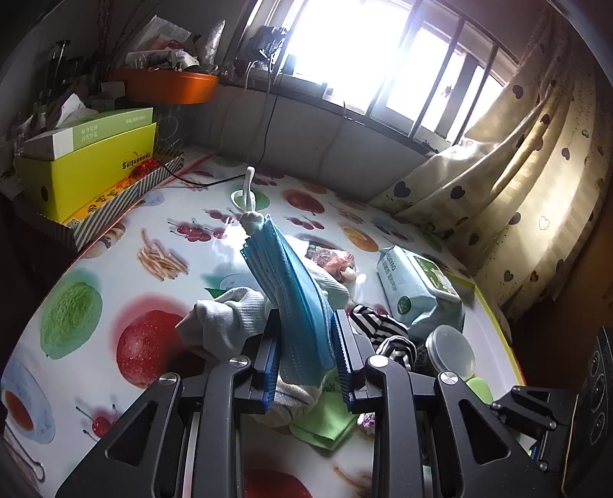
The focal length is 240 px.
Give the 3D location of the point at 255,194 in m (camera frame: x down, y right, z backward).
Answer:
(-0.120, -0.094, -0.437)

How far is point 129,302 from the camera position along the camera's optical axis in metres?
0.18

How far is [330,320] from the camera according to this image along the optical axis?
0.12m

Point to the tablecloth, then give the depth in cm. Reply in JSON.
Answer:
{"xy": [161, 238], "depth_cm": 25.9}

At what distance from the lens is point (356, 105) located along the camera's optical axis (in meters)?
0.54

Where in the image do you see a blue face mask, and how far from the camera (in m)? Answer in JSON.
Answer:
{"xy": [299, 303], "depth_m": 0.104}

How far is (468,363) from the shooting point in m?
0.19

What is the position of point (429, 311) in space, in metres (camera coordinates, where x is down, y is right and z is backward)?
(0.065, 0.149, -0.248)

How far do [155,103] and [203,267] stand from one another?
43.5cm

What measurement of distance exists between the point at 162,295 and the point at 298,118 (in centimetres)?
55.1

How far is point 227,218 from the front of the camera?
0.34m

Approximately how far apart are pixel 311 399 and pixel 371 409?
9.5 cm

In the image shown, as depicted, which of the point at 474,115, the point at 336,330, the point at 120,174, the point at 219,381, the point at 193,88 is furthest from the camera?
the point at 474,115

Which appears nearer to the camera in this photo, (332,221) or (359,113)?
(332,221)

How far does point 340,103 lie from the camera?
534mm

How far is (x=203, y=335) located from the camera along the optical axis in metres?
0.16

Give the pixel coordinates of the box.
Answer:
(92, 180)

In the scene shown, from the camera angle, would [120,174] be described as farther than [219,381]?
Yes

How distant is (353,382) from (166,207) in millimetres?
348

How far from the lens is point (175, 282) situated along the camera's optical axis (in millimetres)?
222
